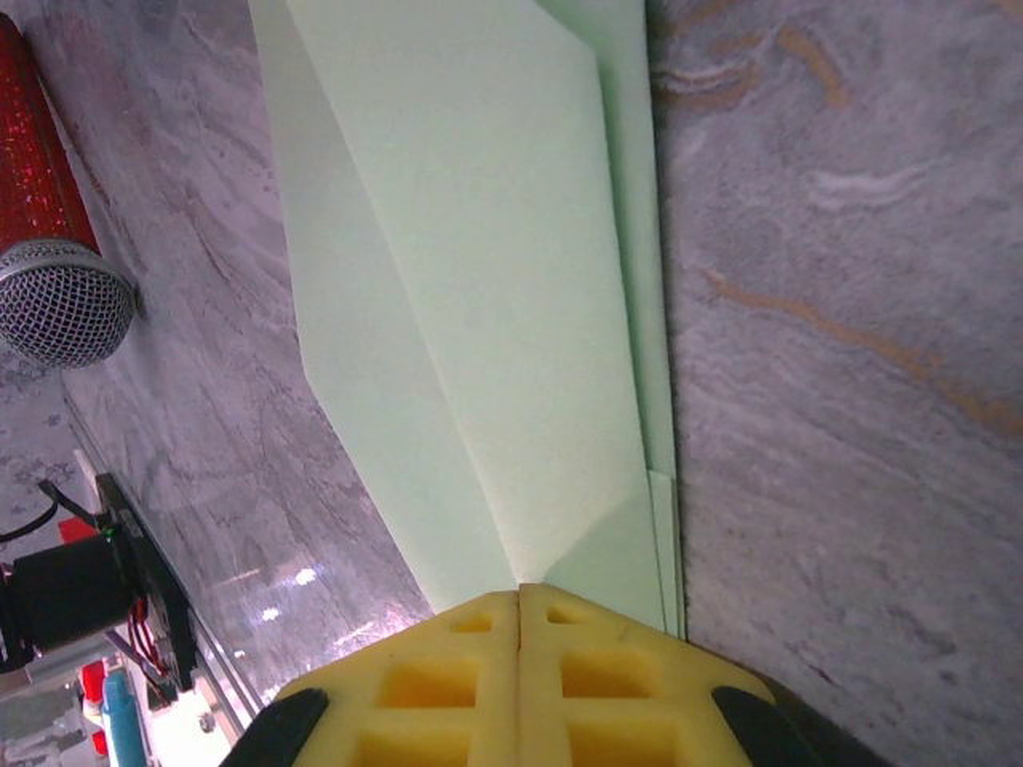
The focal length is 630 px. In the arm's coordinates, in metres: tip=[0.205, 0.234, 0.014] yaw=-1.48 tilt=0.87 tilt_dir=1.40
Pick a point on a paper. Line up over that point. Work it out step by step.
Paper: at (438, 127)
Going straight down, the gripper lands at: (538, 610)
Gap right in the picture ≈ -0.017 m
Gap up in the picture ≈ 0.071 m
Picture right, in the arm's axes = (cos(yaw), sin(yaw)) = (cos(-1.48), sin(-1.48)) = (0.091, -0.996)
Picture up, in the arm's axes = (-sin(yaw), cos(yaw)) = (0.996, 0.091)
Move = gap right × picture right + gap up × picture up = -0.017 × (0.091, -0.996) + 0.071 × (0.996, 0.091) = (0.069, 0.023) m
Target = tip + move = (0.205, 0.234) + (0.069, 0.023) = (0.274, 0.257) m
Length of the move = √(0.069² + 0.023²) = 0.073 m
Lined up already (within 0.02 m)? 0.073 ≥ 0.02, so no
